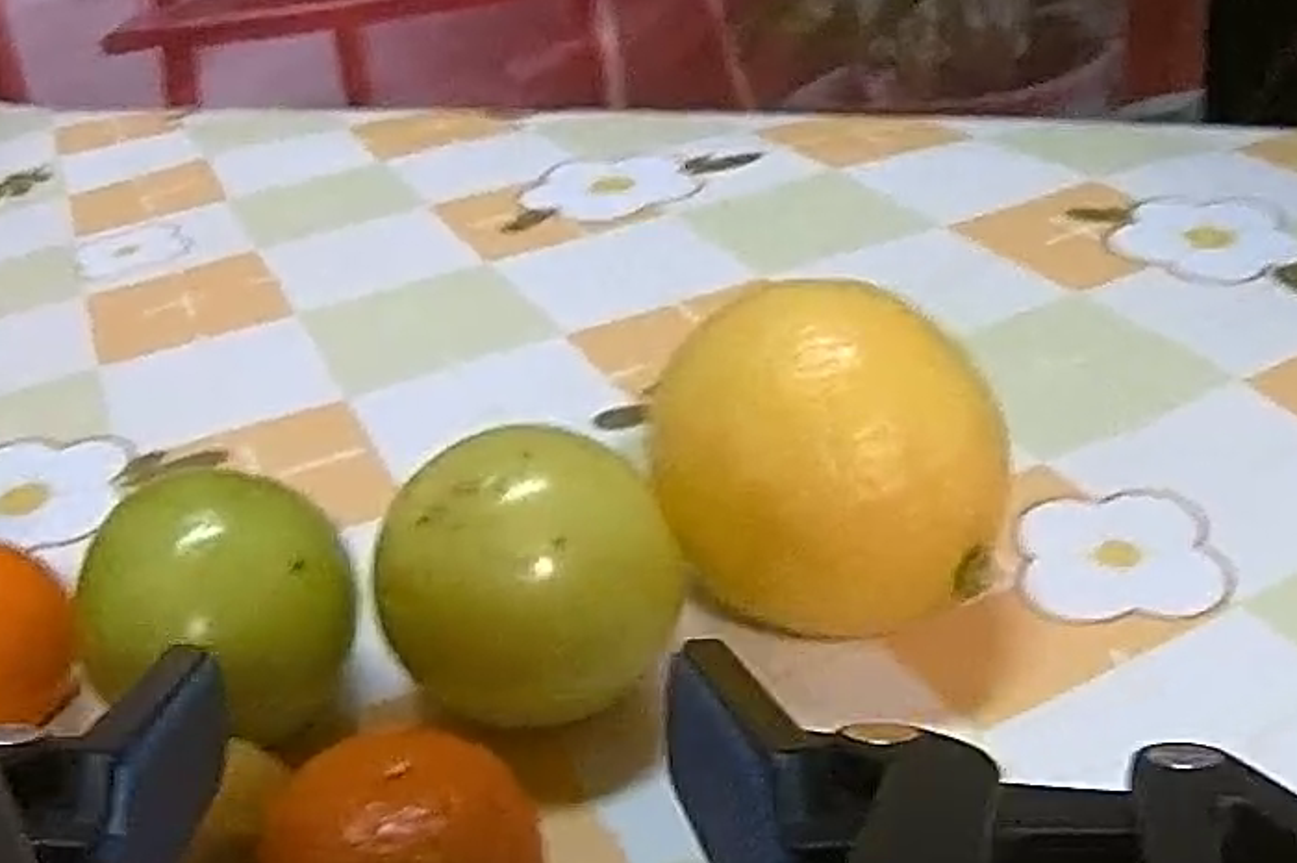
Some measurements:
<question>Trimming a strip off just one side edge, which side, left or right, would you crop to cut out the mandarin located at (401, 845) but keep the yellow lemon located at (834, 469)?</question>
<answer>Left.</answer>
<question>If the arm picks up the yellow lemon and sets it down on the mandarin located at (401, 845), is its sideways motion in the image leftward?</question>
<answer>Yes.</answer>
